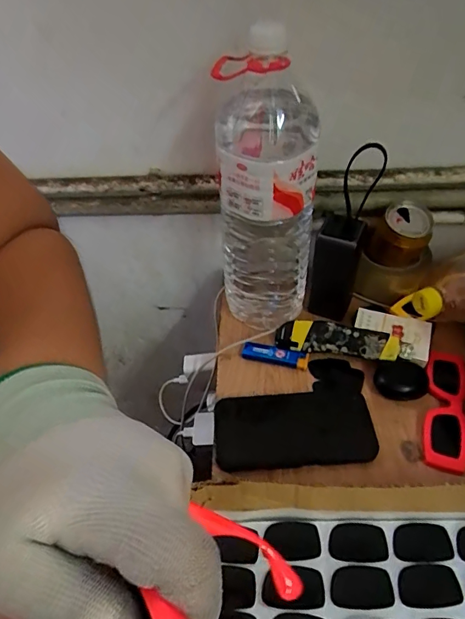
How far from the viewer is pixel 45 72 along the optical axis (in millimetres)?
507

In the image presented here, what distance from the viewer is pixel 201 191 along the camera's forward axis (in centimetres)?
56.5

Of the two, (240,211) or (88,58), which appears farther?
(88,58)

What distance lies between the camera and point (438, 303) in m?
0.499

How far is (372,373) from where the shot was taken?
517mm

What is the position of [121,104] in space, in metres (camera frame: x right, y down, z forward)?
(-0.136, -0.251, 0.536)

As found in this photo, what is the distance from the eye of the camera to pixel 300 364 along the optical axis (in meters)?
0.531

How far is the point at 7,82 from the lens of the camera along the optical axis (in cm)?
50.2

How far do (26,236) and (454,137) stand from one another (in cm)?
64.8

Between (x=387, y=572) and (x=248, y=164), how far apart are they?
1.231ft

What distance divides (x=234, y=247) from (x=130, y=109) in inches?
8.61

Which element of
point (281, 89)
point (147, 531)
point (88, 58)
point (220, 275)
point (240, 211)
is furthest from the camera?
point (220, 275)

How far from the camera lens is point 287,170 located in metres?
0.409

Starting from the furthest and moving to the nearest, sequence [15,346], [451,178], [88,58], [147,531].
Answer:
[451,178] > [88,58] > [15,346] > [147,531]

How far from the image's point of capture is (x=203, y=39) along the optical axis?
489mm

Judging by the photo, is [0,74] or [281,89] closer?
[281,89]

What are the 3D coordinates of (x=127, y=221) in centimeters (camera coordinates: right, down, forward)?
(-15.7, -13.1, 65.5)

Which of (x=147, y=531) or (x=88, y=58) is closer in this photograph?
(x=147, y=531)

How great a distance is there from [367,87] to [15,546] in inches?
26.56

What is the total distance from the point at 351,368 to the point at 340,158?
25.4cm

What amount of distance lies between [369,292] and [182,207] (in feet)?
0.934

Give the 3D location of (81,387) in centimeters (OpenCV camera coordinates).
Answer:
(-7.6, 3.9, 22.1)

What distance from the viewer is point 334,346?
1.732 feet
